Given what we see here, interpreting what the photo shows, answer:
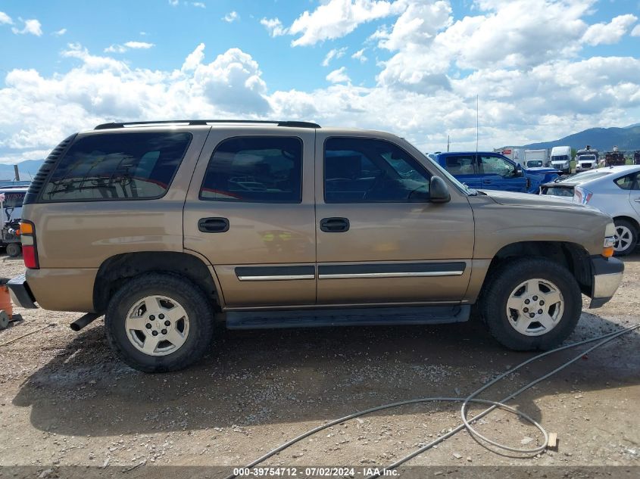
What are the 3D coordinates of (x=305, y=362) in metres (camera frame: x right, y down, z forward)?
(-0.12, 1.05, 3.80)

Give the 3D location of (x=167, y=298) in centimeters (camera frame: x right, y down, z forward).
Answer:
(-120, 47, 355)

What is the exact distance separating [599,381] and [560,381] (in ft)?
0.95

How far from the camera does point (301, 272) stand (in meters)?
3.55

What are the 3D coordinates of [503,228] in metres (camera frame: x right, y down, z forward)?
(1.49, -0.09, 3.64)

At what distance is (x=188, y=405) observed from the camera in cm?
318

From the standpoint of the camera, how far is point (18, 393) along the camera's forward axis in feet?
11.2

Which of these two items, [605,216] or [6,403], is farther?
[605,216]

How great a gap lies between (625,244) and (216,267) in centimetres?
756

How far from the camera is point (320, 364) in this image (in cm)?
377

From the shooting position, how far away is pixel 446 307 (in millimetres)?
3826

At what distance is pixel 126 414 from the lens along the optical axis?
10.2ft

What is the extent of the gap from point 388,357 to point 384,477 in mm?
1520

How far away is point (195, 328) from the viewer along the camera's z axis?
11.8 ft

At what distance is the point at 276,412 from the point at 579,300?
266cm

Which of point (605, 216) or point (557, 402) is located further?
point (605, 216)

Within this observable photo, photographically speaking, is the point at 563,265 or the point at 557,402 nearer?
the point at 557,402

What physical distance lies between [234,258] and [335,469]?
169 cm

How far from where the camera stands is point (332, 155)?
12.0ft

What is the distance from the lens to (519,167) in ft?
39.5

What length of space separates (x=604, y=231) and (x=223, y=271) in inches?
126
